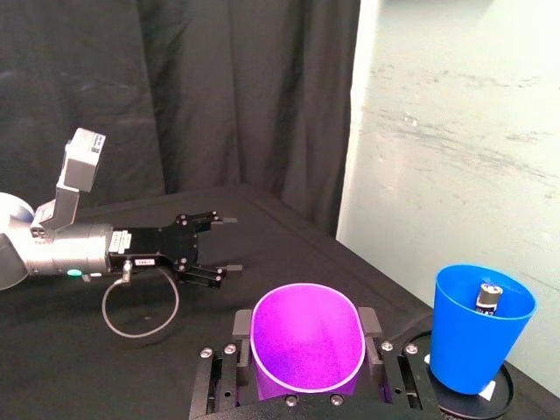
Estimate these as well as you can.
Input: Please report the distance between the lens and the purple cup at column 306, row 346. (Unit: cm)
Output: 17.3 centimeters
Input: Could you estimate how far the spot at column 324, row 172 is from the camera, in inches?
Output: 38.4 inches
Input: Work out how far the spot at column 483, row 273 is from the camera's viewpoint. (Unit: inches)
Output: 10.6 inches
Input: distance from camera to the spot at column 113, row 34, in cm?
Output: 65.2 centimeters
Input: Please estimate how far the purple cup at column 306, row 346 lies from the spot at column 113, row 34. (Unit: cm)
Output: 70.9 centimeters
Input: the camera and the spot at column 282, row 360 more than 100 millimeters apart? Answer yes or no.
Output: yes
